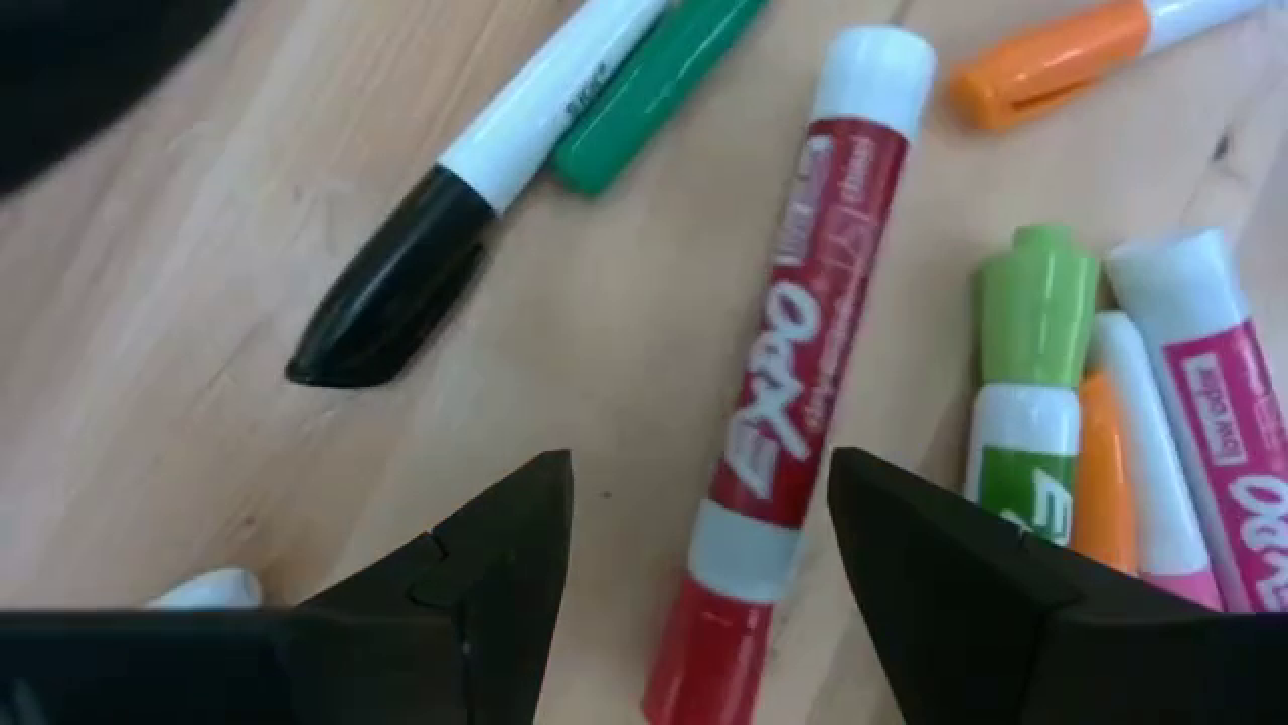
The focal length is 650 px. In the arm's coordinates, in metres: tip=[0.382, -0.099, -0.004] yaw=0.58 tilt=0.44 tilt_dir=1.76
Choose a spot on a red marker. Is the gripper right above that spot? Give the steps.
Red marker: pixel (775, 464)
Spot straight below the gripper: (708, 482)
Offset right in the image ≈ 0.009 m
Offset up in the image ≈ 0.004 m
Image right, in the arm's axes = (cos(yaw), sin(yaw)) = (cos(0.58), sin(0.58)) = (0.836, 0.548)
Image up, in the arm's axes = (-sin(yaw), cos(yaw)) = (-0.548, 0.836)
Move = offset right × image right + offset up × image up = 0.009 × (0.836, 0.548) + 0.004 × (-0.548, 0.836) = (0.005, 0.008) m
Target = tip + move = (0.382, -0.099) + (0.005, 0.008) = (0.387, -0.091) m
Length of the move = √(0.005² + 0.008²) = 0.009 m
Lined up (within 0.02 m)? 0.009 < 0.02, so yes
